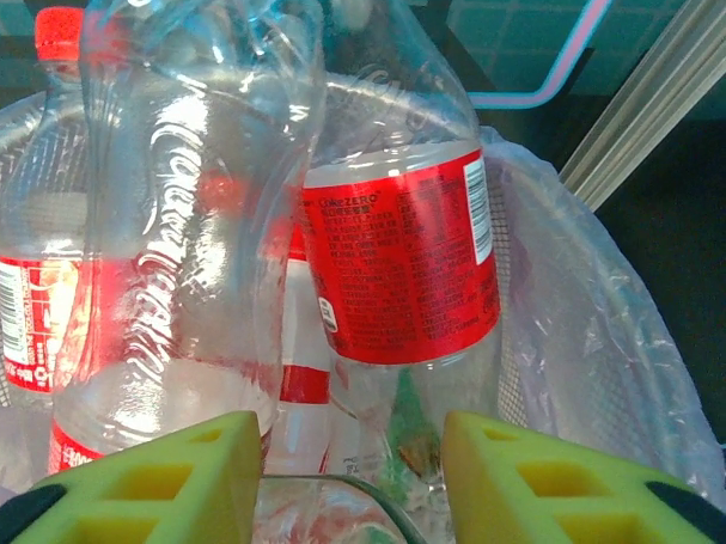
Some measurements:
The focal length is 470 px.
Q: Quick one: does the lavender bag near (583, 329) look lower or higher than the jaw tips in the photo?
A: higher
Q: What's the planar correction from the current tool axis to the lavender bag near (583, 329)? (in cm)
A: 8.2 right, then 2.2 down
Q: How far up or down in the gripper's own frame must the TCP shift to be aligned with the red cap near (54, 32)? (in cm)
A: 7.2 up
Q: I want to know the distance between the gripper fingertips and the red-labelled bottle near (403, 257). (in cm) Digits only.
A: 6.8
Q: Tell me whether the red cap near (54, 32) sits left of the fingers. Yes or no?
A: yes
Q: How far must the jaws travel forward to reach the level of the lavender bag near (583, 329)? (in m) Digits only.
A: 0.069
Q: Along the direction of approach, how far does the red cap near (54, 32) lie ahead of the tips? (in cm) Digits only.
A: 10.3
